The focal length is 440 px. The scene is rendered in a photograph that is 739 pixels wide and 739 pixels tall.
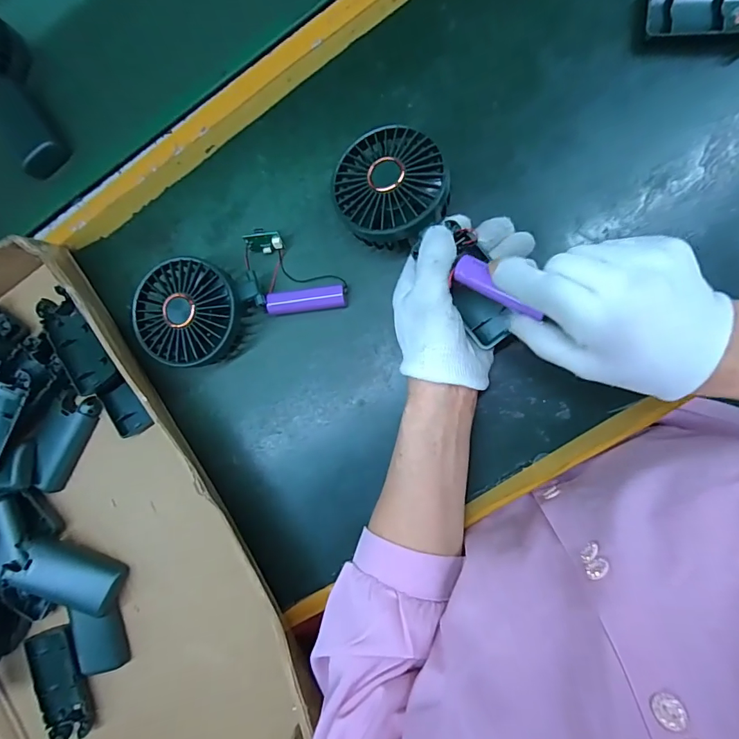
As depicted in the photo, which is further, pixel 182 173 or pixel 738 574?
pixel 182 173

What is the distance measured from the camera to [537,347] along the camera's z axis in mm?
274

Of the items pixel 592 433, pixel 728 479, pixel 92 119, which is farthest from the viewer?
pixel 92 119

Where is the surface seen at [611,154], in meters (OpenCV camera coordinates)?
(0.188, -0.167, 0.343)

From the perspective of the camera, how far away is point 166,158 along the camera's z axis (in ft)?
1.312

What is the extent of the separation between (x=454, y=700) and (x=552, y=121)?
40.2 centimetres

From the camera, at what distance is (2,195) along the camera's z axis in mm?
565

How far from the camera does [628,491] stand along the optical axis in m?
0.264

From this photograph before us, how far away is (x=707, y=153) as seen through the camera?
331 mm

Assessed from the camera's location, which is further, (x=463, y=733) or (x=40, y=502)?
(x=40, y=502)

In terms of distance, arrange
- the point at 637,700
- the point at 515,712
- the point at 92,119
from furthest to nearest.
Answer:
the point at 92,119 > the point at 515,712 > the point at 637,700

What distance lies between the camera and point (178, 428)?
39.0cm

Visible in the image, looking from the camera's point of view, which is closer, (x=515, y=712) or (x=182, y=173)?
(x=515, y=712)

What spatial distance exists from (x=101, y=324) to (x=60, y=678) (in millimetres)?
322

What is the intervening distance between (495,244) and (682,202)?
150 millimetres

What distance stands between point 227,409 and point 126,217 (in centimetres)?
20.2

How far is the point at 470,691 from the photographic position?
23.1cm

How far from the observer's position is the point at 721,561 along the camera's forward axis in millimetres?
207

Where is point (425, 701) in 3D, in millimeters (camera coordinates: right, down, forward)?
(32, 189, 250)

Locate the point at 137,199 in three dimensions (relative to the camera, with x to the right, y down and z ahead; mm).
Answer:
(-212, -155, 402)

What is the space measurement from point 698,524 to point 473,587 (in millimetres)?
130

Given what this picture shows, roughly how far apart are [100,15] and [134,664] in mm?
588

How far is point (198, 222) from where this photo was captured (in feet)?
1.292
